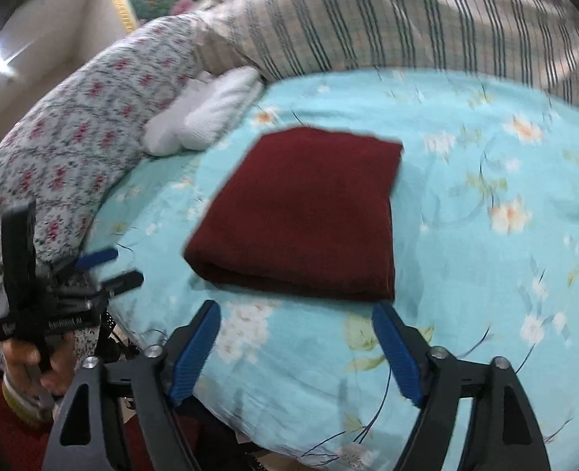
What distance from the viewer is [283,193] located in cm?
25.8

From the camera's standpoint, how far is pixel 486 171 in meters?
0.251

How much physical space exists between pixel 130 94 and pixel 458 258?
792 millimetres

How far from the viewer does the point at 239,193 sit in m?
0.272

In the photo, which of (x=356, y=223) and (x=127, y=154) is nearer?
(x=356, y=223)

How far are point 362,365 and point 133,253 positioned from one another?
404 millimetres

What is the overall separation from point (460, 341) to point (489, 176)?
0.237m

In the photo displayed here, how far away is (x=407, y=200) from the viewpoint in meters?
0.275

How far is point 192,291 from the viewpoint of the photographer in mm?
281

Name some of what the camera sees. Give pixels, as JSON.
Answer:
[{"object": "red-flowered quilt", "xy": [75, 138]}]

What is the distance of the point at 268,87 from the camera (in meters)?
0.627

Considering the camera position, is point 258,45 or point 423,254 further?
point 258,45

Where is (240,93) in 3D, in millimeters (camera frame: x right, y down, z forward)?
(-141, -399, 588)

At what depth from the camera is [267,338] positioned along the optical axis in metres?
0.217

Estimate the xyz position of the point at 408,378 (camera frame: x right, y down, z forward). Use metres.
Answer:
(0.041, 0.050, 0.066)

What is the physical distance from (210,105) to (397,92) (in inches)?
18.29

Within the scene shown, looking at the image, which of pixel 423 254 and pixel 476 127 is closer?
pixel 423 254

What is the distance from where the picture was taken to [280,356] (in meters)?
0.202
